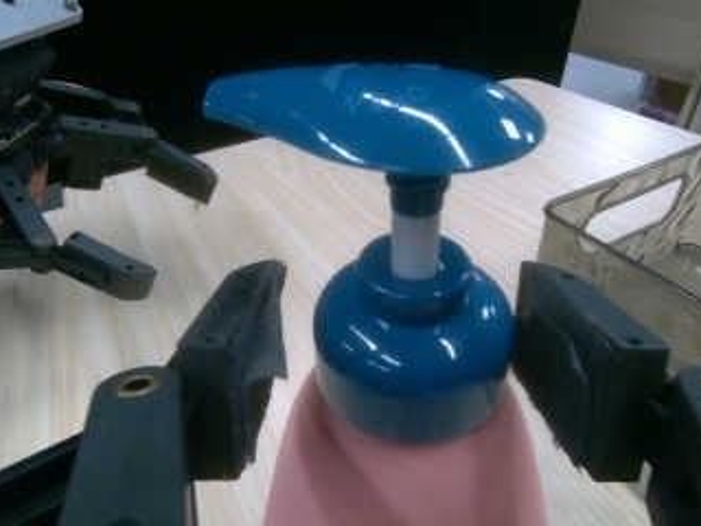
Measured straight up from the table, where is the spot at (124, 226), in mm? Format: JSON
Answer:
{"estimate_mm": 0}
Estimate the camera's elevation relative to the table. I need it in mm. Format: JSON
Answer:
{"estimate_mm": 192}
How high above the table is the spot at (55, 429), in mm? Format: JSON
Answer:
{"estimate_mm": 0}
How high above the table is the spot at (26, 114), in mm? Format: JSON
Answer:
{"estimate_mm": 113}
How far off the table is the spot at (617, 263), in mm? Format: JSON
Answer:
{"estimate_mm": 75}
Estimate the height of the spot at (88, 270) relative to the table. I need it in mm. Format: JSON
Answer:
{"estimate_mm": 62}
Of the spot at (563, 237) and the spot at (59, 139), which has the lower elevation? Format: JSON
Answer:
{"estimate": "spot at (563, 237)"}
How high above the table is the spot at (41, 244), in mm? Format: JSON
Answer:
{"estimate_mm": 78}
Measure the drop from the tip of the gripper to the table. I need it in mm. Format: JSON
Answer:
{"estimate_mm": 115}
